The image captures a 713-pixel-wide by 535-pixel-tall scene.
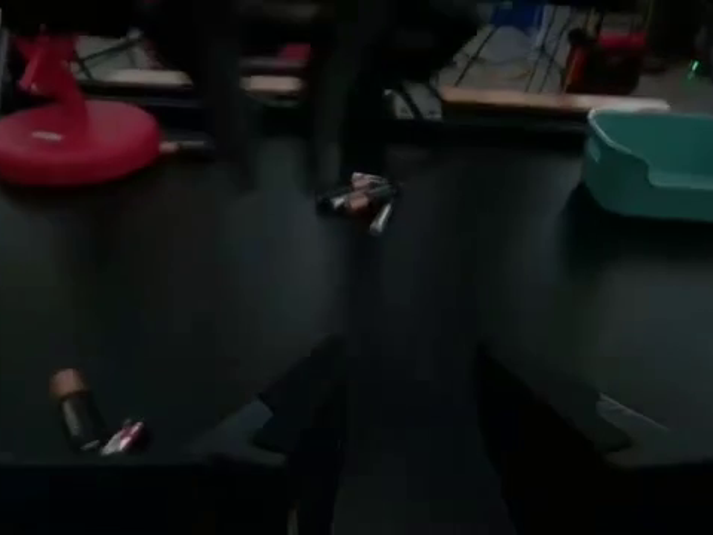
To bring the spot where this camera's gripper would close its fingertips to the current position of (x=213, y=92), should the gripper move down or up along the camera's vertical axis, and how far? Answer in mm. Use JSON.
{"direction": "up", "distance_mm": 88}

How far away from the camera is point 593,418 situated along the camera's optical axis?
0.066 meters

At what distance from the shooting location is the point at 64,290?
0.303 metres

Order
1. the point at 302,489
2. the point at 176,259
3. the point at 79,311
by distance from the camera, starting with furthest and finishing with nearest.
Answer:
the point at 176,259 > the point at 79,311 > the point at 302,489

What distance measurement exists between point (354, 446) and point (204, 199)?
9.95 inches

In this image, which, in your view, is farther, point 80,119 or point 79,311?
point 80,119

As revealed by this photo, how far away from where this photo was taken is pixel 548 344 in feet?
0.930

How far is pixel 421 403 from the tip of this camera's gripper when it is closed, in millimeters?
149

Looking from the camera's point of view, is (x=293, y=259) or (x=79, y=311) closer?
(x=79, y=311)

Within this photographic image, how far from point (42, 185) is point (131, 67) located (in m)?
0.318

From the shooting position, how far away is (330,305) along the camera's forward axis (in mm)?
303

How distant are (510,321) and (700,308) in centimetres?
13.4

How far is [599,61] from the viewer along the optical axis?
9.906ft

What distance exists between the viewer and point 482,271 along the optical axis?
0.337 meters

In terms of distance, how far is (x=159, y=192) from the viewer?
0.404 metres

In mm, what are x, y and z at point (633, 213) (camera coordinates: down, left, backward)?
(-44, -226, -389)

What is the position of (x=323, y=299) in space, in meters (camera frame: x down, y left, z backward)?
(0.020, 0.021, -0.306)

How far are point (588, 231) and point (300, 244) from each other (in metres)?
0.229

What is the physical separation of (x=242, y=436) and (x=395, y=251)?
295 mm

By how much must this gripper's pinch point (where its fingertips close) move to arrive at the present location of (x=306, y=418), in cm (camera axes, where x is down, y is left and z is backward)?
(0.2, 1.9, 4.3)

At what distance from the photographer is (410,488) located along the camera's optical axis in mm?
211

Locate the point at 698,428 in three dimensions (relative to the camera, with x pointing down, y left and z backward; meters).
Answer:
(0.082, -0.174, -0.240)

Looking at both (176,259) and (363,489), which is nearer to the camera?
(363,489)

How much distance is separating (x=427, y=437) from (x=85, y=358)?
0.609ft

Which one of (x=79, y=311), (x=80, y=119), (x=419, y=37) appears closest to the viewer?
(x=419, y=37)

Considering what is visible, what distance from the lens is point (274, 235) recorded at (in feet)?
1.181

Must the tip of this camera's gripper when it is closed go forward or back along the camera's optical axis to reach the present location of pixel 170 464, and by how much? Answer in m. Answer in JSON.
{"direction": "back", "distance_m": 0.074}
